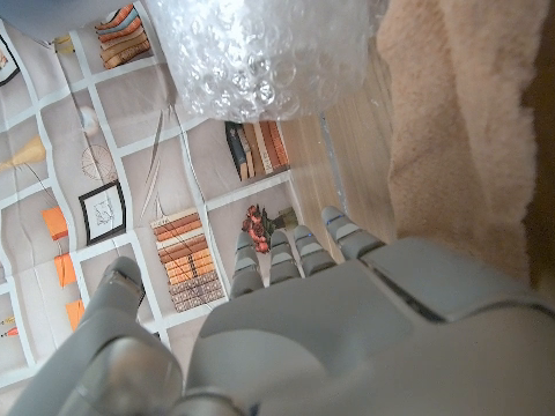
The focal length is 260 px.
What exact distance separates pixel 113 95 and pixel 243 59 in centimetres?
55.1

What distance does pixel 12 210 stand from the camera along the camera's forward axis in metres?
0.498

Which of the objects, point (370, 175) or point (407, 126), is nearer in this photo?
point (407, 126)

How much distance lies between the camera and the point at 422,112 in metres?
0.100

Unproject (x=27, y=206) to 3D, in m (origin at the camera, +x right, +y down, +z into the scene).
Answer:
(-0.556, -0.004, 0.498)

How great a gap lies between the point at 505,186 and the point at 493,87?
27 millimetres

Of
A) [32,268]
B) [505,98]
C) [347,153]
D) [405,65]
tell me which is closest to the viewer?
[505,98]

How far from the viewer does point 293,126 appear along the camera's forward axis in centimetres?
42.5

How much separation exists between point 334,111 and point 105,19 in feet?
2.051

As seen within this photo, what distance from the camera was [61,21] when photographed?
0.211 metres

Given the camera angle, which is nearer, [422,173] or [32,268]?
[422,173]

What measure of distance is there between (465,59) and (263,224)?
475 millimetres

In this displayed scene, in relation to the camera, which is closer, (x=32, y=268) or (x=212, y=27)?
(x=212, y=27)

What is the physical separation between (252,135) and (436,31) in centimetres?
48.5

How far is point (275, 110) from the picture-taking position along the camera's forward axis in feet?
0.400

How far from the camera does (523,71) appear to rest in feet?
0.233

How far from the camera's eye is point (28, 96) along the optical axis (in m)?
0.508

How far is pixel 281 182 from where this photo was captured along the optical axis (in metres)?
0.550

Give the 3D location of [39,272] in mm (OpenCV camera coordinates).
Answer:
(-526, 131, 498)

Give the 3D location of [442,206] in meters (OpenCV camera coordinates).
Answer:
(0.070, 0.000, 0.124)

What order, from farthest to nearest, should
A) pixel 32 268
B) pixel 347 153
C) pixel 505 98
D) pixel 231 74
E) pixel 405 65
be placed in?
pixel 32 268, pixel 347 153, pixel 231 74, pixel 405 65, pixel 505 98

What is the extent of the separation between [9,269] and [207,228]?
0.457 meters

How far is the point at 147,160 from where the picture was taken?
53.0 centimetres
